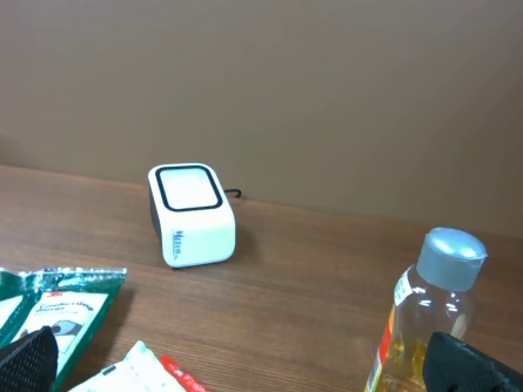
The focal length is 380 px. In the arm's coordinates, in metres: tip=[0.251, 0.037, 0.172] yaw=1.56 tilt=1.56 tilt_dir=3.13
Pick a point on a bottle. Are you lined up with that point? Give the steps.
Bottle: pixel (434, 305)
Where the gripper would land, going straight down: below the image
Gap right in the image ≈ 0.116 m
Gap up in the image ≈ 0.102 m
Image right, in the arm's axes = (cos(yaw), sin(yaw)) = (cos(1.56), sin(1.56)) = (0.011, 1.000)
Image up, in the arm's axes = (-sin(yaw), cos(yaw)) = (-1.000, 0.011)
Move = gap right × image right + gap up × image up = 0.116 × (0.011, 1.000) + 0.102 × (-1.000, 0.011) = (-0.101, 0.117) m
New position = tip + move = (0.251, 0.037) + (-0.101, 0.117) = (0.150, 0.154) m
Length of the move = √((-0.101)² + 0.117²) = 0.155 m
Lined up (within 0.02 m)? 0.155 ≥ 0.02, so no
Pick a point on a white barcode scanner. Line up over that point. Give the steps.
White barcode scanner: pixel (190, 207)
Where the gripper would land, going straight down: below the image
Gap right in the image ≈ -0.051 m
Gap up in the image ≈ 0.335 m
Image right, in the arm's axes = (cos(yaw), sin(yaw)) = (cos(1.56), sin(1.56)) = (0.011, 1.000)
Image up, in the arm's axes = (-sin(yaw), cos(yaw)) = (-1.000, 0.011)
Move = gap right × image right + gap up × image up = -0.051 × (0.011, 1.000) + 0.335 × (-1.000, 0.011) = (-0.336, -0.047) m
New position = tip + move = (0.251, 0.037) + (-0.336, -0.047) = (-0.085, -0.010) m
Length of the move = √((-0.336)² + (-0.047)²) = 0.339 m
Lined up already (within 0.02 m)? 0.339 ≥ 0.02, so no
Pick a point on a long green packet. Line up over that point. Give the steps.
Long green packet: pixel (60, 298)
Where the gripper would land, going straight down: below the image
Gap right in the image ≈ -0.152 m
Gap up in the image ≈ 0.206 m
Image right, in the arm's axes = (cos(yaw), sin(yaw)) = (cos(1.56), sin(1.56)) = (0.011, 1.000)
Image up, in the arm's axes = (-sin(yaw), cos(yaw)) = (-1.000, 0.011)
Move = gap right × image right + gap up × image up = -0.152 × (0.011, 1.000) + 0.206 × (-1.000, 0.011) = (-0.208, -0.150) m
New position = tip + move = (0.251, 0.037) + (-0.208, -0.150) = (0.043, -0.113) m
Length of the move = √((-0.208)² + (-0.150)²) = 0.256 m
Lined up already (within 0.02 m)? 0.256 ≥ 0.02, so no
